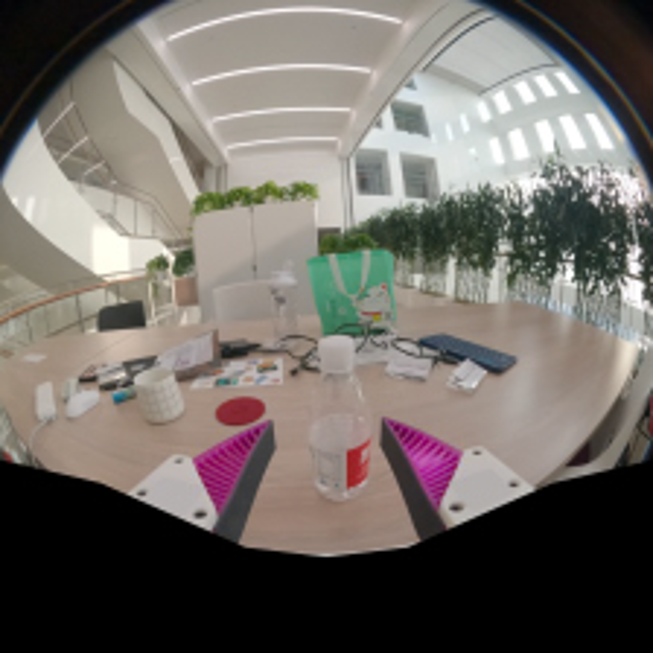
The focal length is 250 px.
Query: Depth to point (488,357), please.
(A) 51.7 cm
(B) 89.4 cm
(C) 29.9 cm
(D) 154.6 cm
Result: A
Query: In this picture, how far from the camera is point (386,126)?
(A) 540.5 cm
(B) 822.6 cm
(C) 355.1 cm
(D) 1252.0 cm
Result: A
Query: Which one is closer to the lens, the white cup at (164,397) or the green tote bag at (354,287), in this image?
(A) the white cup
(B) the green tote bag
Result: A
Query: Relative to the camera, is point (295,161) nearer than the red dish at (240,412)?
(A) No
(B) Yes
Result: A
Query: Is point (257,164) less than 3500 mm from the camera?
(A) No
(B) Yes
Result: A
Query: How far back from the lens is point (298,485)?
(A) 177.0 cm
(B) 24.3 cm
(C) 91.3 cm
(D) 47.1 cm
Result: B
